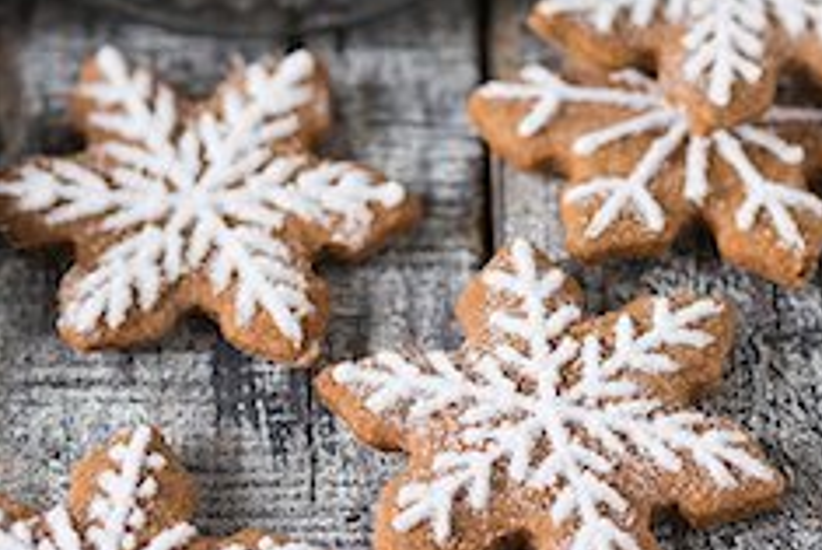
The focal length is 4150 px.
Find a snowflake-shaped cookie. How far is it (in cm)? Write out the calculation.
Position in the image: (554, 436)
Edges: (323, 397), (757, 446)
Span in the image = sqrt((757 - 323)^2 + (446 - 397)^2) = 437 px
True span ≈ 8.0 cm
Depth = focal length * true span / span in the image = 4150 * 8.0 / 437 = 76.0 cm
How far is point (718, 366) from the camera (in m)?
0.776
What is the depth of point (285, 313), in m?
0.784
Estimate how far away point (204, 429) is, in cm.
77.8
